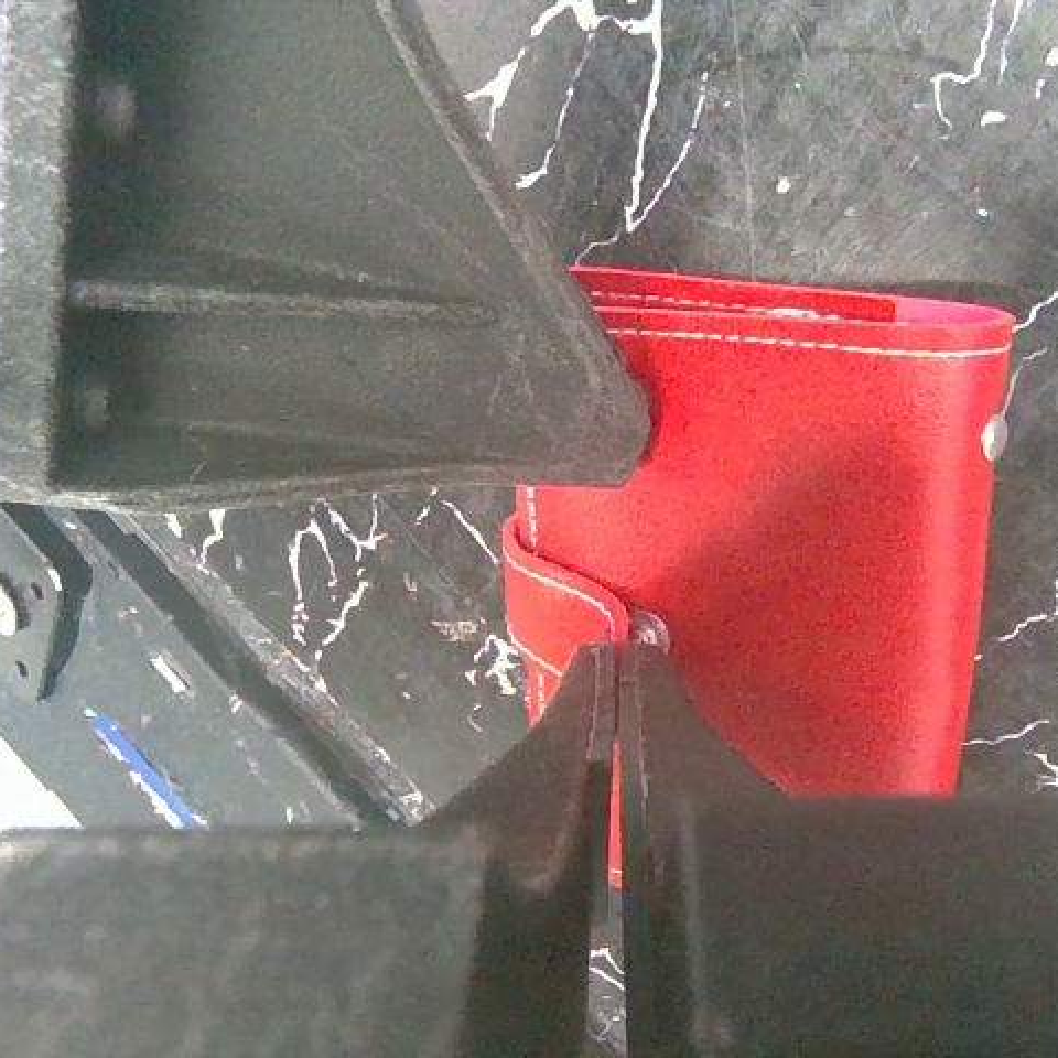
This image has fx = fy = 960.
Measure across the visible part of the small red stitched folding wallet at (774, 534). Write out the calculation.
Physical span ≈ 7.6 cm
Opposite edges: (520, 501), (983, 562)
Span in the image = √((983 − 520)² + (562 − 501)²) = 467 px
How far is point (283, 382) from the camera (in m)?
0.112
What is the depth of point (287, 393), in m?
0.113
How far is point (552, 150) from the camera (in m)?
0.155
